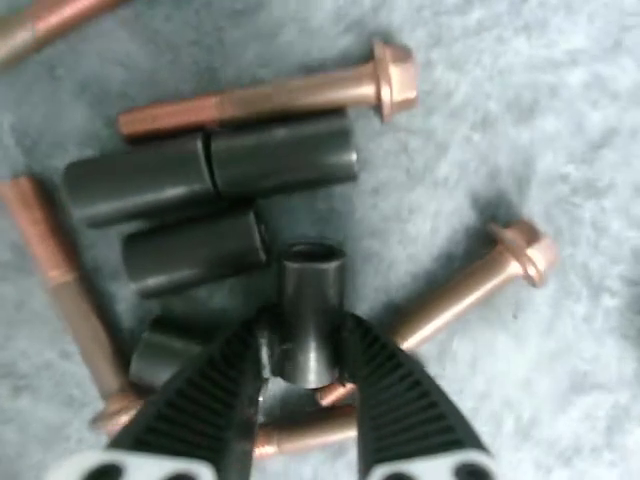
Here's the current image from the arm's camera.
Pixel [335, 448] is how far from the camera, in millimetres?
133

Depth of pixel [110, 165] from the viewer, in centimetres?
10.4

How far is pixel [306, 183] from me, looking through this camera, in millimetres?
107

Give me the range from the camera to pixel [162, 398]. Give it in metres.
0.085

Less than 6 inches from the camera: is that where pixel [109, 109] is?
Yes.

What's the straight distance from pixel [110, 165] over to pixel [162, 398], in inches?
2.1

